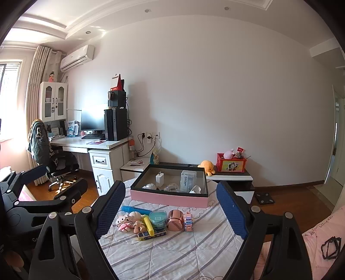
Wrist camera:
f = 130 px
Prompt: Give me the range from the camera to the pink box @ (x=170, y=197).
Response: About 44 cm

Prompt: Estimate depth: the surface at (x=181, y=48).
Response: About 137 cm

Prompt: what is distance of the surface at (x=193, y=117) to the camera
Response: About 155 cm

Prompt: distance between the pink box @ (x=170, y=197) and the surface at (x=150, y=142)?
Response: About 130 cm

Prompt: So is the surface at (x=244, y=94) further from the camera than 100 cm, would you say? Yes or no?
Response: Yes

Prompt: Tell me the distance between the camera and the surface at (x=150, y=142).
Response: About 168 cm

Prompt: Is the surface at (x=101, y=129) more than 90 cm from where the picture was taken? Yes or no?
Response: Yes

